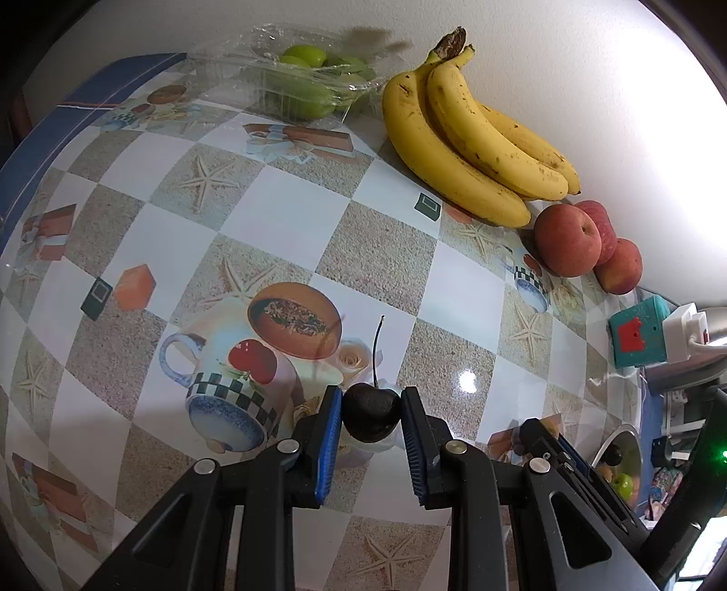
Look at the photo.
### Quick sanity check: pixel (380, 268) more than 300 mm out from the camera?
no

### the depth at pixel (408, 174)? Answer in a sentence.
The camera sees pixel (408, 174) at a depth of 203 mm.

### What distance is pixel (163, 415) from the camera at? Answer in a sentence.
In this image, the depth of pixel (163, 415) is roughly 111 mm.

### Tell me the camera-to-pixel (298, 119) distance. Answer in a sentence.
Relative to the camera, pixel (298, 119) sits at a depth of 187 mm.

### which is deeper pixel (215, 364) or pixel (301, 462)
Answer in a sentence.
As for pixel (215, 364) and pixel (301, 462), the farther away is pixel (215, 364).

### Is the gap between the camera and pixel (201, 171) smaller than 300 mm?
yes

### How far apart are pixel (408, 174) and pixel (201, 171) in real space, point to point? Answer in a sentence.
Pixel (408, 174) and pixel (201, 171) sit about 159 mm from each other.

